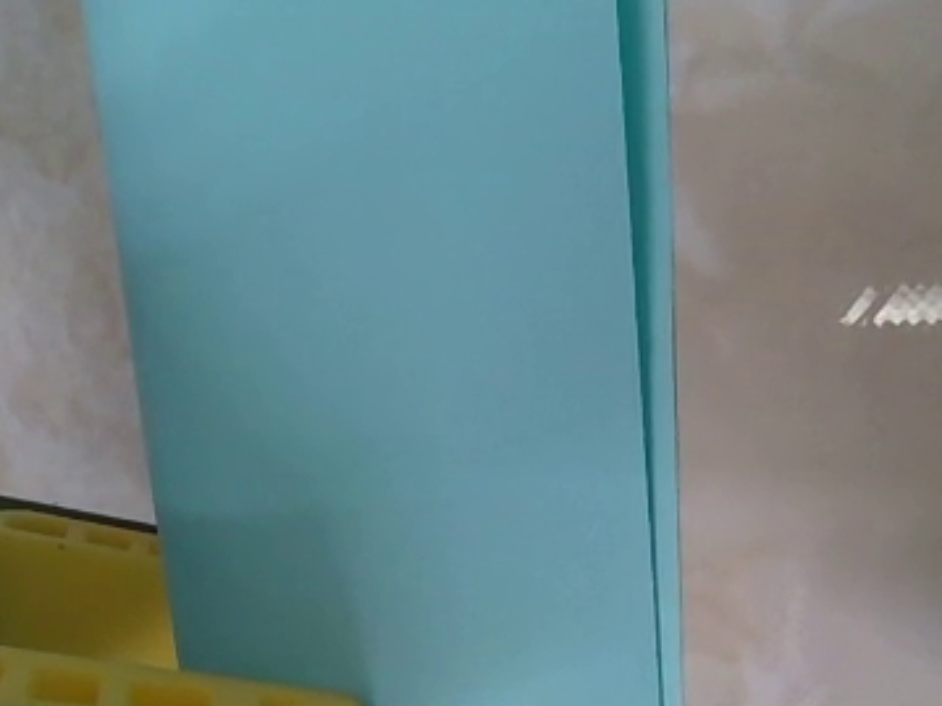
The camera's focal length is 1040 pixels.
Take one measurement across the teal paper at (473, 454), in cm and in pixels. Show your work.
Actual size ≈ 7.2 cm
Edge pixels: (152, 471), (674, 445)
Size in the image = √((674 - 152)² + (471 - 445)²) = 523 px
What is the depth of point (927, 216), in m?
0.101
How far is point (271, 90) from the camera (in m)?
0.122
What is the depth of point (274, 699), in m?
0.135
